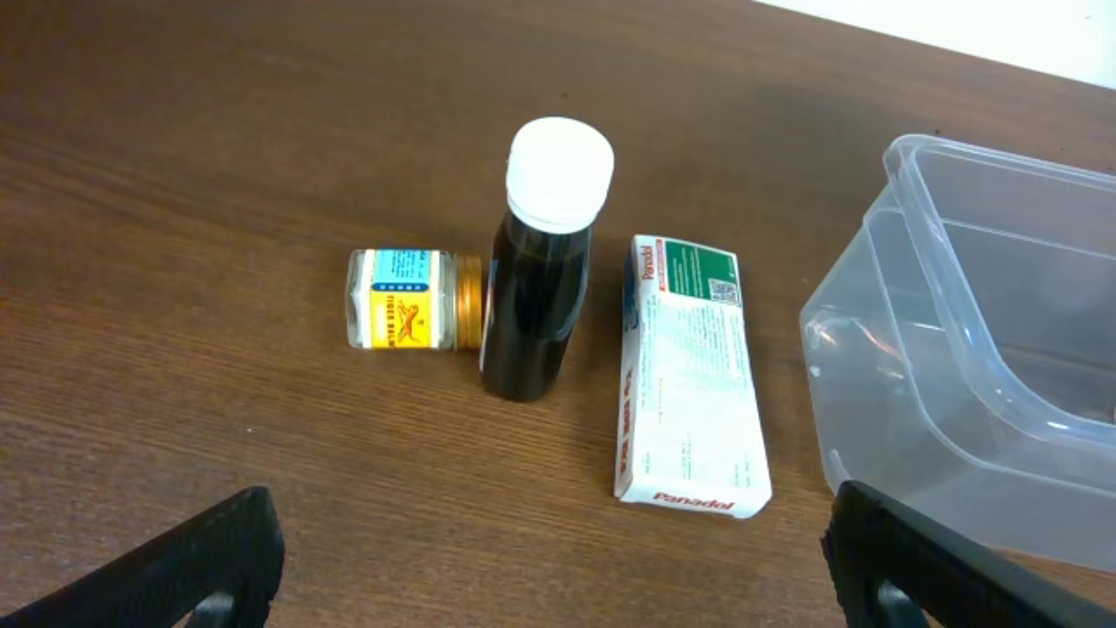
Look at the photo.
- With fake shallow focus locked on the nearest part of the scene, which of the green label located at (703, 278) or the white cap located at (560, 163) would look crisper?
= the white cap
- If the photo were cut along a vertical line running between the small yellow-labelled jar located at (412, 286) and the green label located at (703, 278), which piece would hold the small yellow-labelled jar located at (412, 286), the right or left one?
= left
